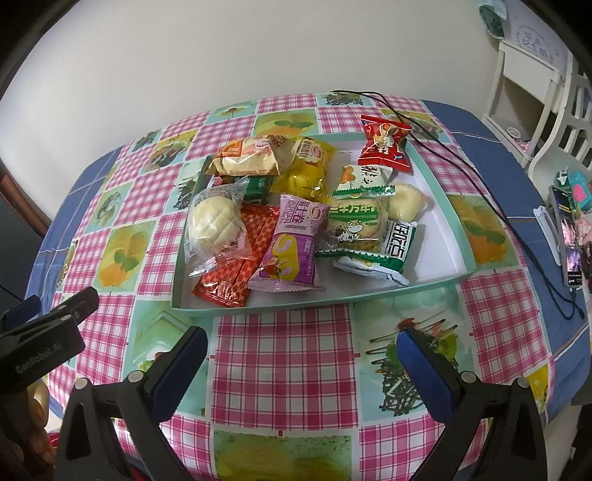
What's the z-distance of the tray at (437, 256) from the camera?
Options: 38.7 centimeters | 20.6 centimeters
20.6 centimeters
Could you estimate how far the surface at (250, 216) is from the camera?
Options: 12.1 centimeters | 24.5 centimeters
24.5 centimeters
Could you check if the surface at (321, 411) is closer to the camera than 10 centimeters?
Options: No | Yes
No
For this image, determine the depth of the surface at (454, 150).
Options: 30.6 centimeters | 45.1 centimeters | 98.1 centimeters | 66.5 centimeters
30.6 centimeters
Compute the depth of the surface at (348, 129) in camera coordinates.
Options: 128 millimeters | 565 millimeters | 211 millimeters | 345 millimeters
345 millimeters
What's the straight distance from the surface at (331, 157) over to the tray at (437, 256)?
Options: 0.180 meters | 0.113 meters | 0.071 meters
0.180 meters
